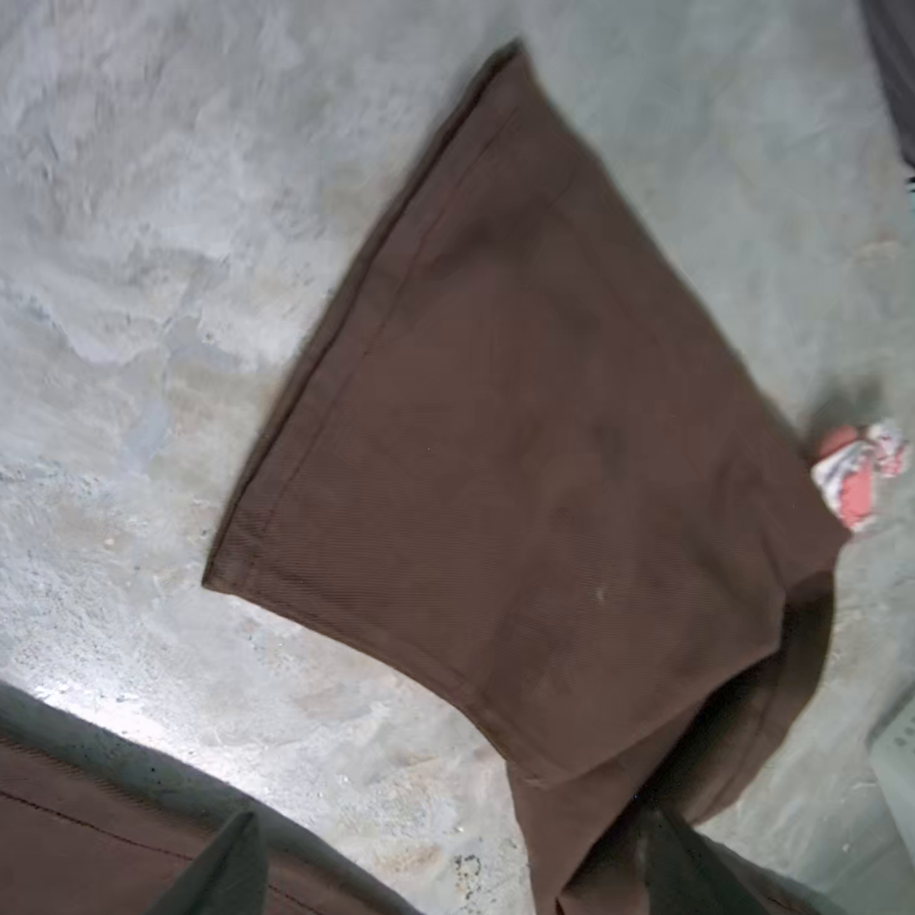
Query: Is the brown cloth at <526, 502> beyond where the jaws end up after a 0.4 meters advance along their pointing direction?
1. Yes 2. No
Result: 2
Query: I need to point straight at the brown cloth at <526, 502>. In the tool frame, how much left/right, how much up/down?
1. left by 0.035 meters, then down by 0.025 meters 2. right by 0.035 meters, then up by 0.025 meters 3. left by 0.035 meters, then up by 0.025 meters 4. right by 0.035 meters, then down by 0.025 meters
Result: 4
